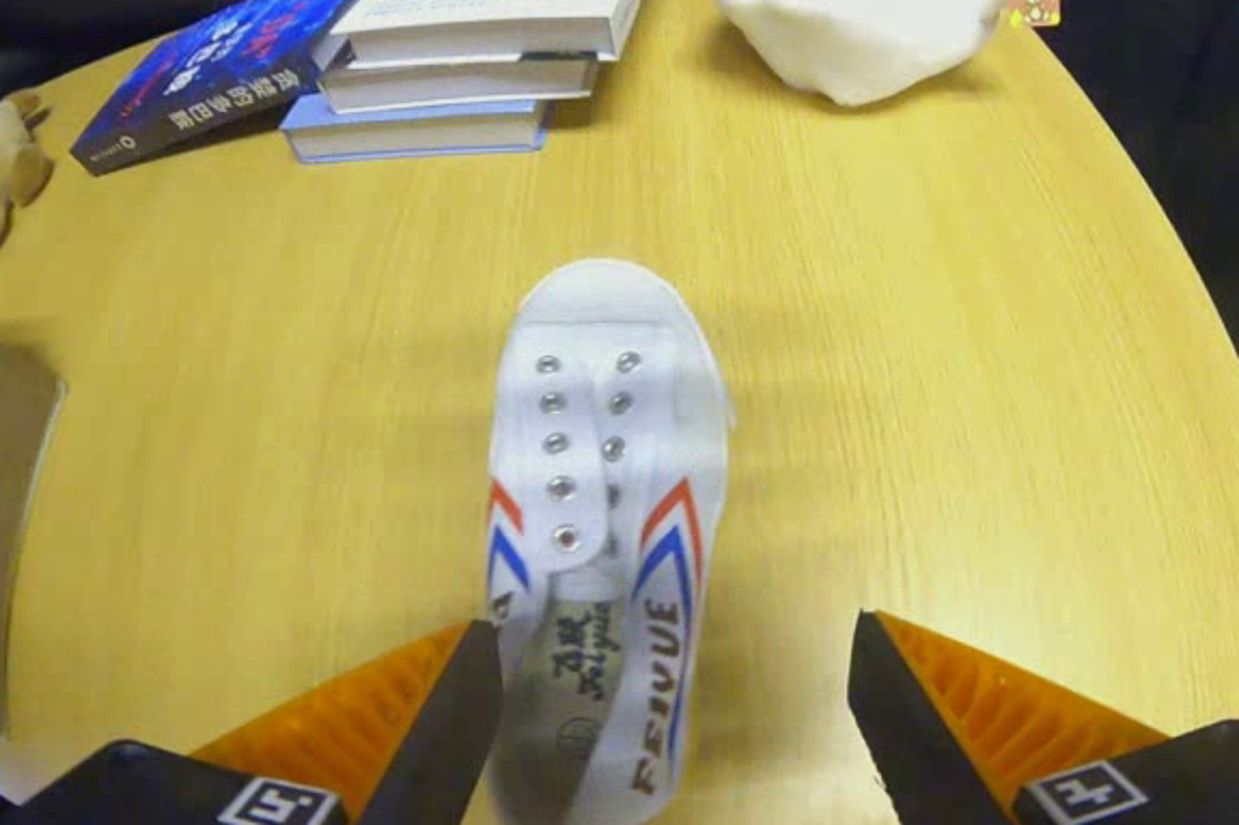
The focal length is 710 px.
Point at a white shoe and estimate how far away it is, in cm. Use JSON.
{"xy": [595, 524], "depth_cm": 21.5}
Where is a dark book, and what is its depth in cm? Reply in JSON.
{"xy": [218, 61], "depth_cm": 37.7}
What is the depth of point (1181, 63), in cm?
60.4
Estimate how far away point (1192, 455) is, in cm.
25.8
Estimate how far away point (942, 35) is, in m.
0.323
